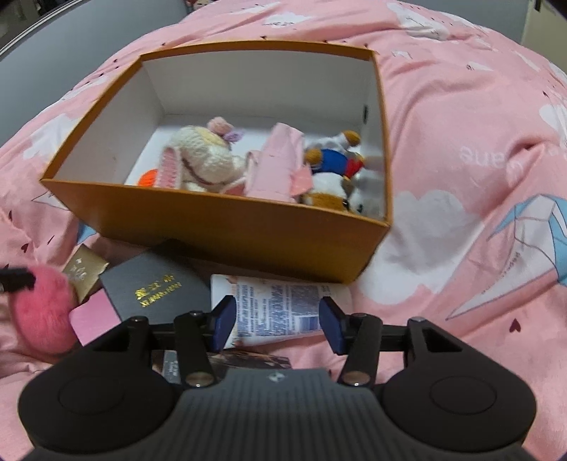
- distance from camera to the spot at (447, 43)? Answer in a sentence.
- The estimated depth of the spot at (447, 43) from the camera is 479 mm.
- distance from camera to the spot at (410, 300)? Answer in a sentence.
- The estimated depth of the spot at (410, 300) from the camera is 211 mm.
- distance from camera to the spot at (263, 209)? Answer in a sentence.
- The estimated depth of the spot at (263, 209) from the camera is 143 mm.
- distance from camera to the spot at (450, 156)? Answer in a sentence.
- The estimated depth of the spot at (450, 156) from the camera is 208 mm.
- distance from camera to the spot at (482, 149)? Answer in a sentence.
- The estimated depth of the spot at (482, 149) from the camera is 190 mm.
- distance from camera to the spot at (69, 311)? Answer in a sentence.
- The estimated depth of the spot at (69, 311) from the camera is 168 mm.
- For this image, determine the depth of the spot at (214, 262). Answer in a sentence.
- The camera is separated from the spot at (214, 262) by 240 mm.
- Not the pixel distance, the real one: how far is the spot at (214, 262) from the spot at (482, 149)? Answer in a sentence.
- The vector from the spot at (214, 262) to the spot at (482, 149) has a length of 278 mm.
